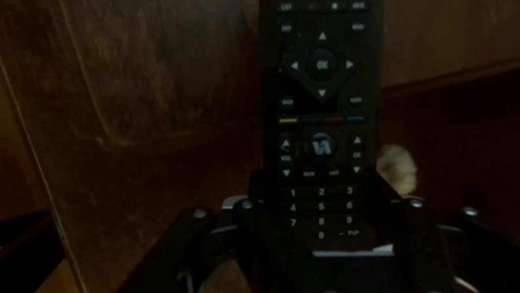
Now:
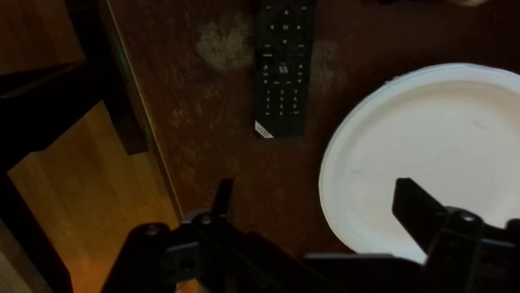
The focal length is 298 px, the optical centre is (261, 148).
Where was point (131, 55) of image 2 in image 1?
[84, 275]
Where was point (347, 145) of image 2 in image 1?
out of view
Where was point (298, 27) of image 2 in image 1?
moved
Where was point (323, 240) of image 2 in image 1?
out of view
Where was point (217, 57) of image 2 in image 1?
hidden
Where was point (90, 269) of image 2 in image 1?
out of view
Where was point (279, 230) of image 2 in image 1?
out of view
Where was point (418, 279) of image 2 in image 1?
on the gripper
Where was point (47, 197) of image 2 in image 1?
out of view
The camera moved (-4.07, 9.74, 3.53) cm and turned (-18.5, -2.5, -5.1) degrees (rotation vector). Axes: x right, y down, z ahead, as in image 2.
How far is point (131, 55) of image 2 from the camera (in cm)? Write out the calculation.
In image 1: (84, 275)
Lens distortion: small
With the camera's turn undone = (84, 275) rotated by (18.5, 2.5, 5.1) degrees = (107, 157)
Shift in y = 157 - 55 = 102 px
Pixels from centre = 157 - 148 = 9 px
Depth = (focal length * move down - pixels from centre * move ahead) / shift = (298 * 9.74 - 9 * 3.53) / 102 = (2902.52 - 31.77) / 102 = 2870.75 / 102 = 28.1 cm
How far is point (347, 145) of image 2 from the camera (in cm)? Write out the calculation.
In image 1: out of view, so can't triangulate
Estimated depth: about 33.8 cm
